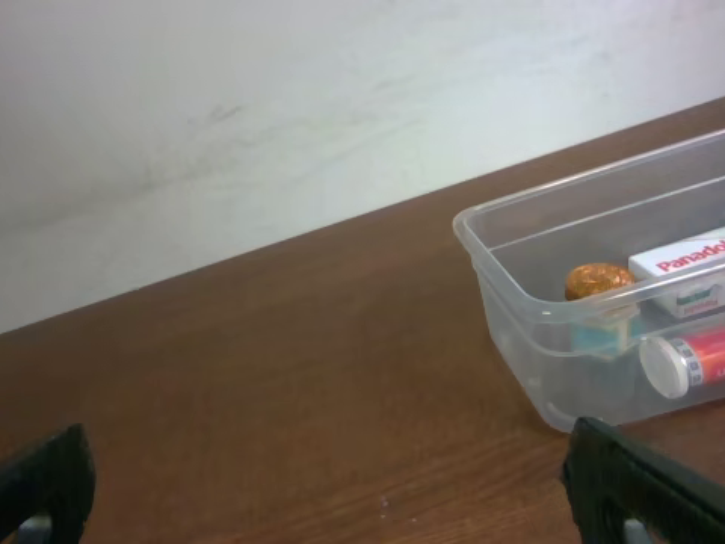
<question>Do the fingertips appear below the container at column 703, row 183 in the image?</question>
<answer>Yes</answer>
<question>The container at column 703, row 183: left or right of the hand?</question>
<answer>Right</answer>
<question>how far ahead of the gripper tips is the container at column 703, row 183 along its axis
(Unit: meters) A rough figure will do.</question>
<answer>0.27 meters</answer>
